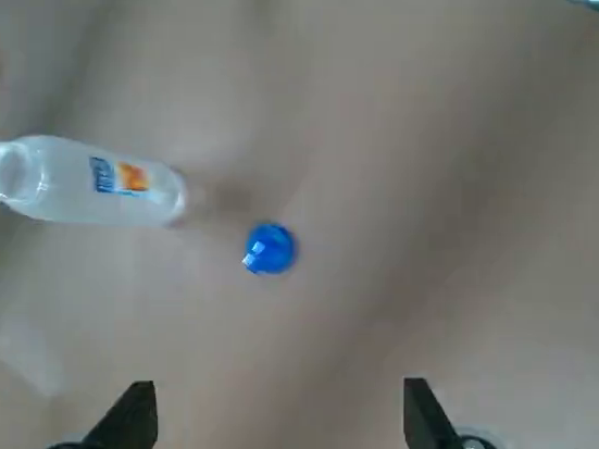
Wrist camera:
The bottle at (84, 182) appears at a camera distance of 446 millimetres.
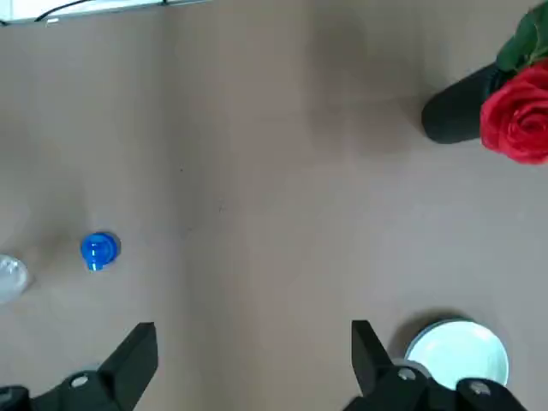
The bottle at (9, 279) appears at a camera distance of 599 millimetres.
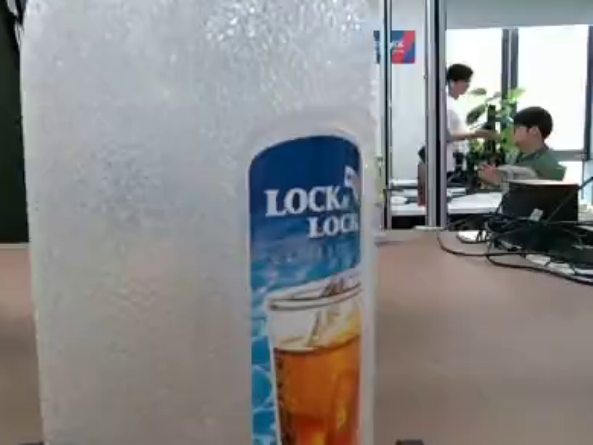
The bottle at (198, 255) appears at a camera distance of 117 millimetres.
